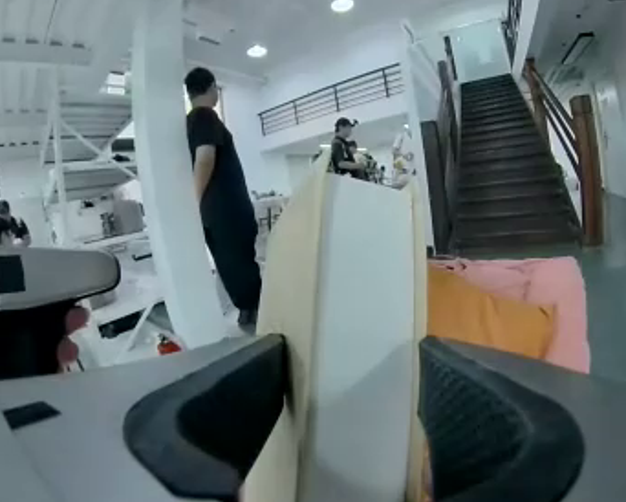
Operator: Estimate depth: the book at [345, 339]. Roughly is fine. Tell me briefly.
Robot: The book at [345, 339] sits about 0.1 m away.
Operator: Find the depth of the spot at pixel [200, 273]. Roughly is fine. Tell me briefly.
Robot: The spot at pixel [200, 273] sits about 1.6 m away.
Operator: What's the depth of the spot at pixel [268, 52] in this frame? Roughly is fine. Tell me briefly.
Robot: 6.1 m.
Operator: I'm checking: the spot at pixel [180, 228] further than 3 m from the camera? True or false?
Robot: false
